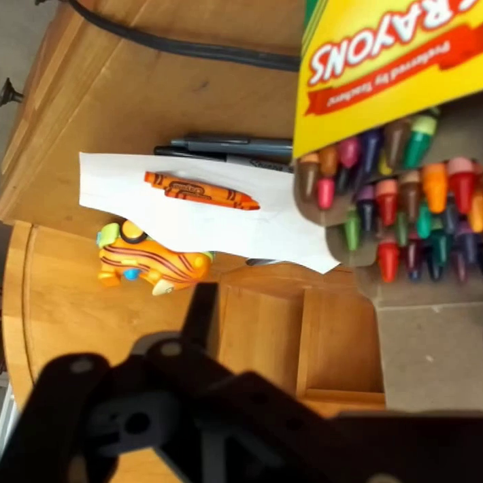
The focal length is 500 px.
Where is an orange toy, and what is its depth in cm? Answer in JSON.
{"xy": [151, 261], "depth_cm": 51.0}
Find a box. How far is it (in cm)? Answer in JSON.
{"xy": [396, 75], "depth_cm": 14.4}
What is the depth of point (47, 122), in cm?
35.8
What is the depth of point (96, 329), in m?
0.597
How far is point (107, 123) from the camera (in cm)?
33.4
